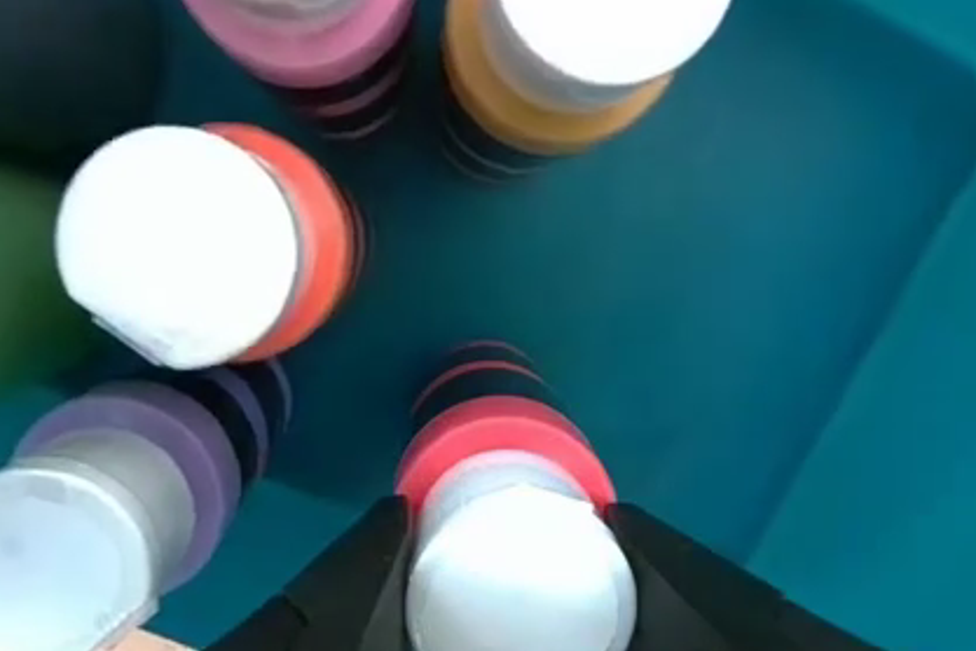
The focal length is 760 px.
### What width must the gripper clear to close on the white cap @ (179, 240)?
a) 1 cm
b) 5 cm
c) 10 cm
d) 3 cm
d) 3 cm

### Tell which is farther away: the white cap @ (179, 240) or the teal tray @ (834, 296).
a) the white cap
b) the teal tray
b) the teal tray

